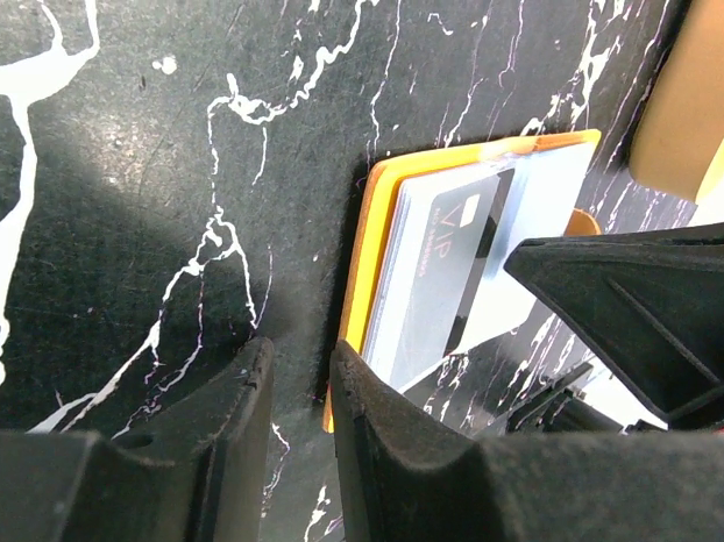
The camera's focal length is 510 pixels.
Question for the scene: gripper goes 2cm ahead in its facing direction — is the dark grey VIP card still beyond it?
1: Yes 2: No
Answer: 1
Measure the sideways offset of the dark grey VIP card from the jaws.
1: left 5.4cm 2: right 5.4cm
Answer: 2
